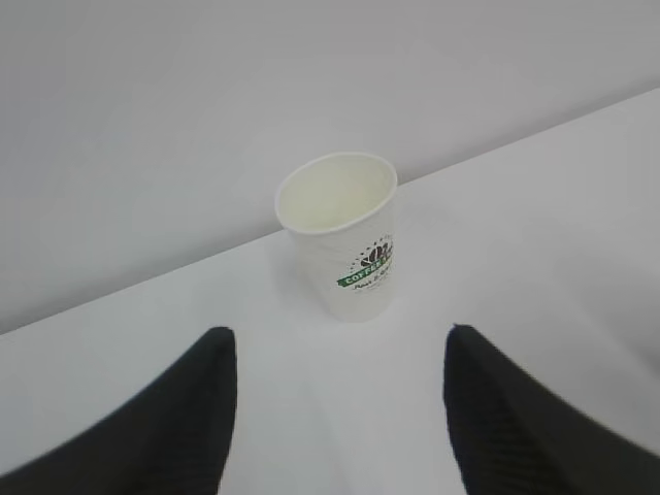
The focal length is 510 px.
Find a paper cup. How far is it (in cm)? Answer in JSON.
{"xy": [340, 236], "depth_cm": 32.4}
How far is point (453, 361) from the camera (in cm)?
11.0
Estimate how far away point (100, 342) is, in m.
0.44
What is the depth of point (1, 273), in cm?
45.7
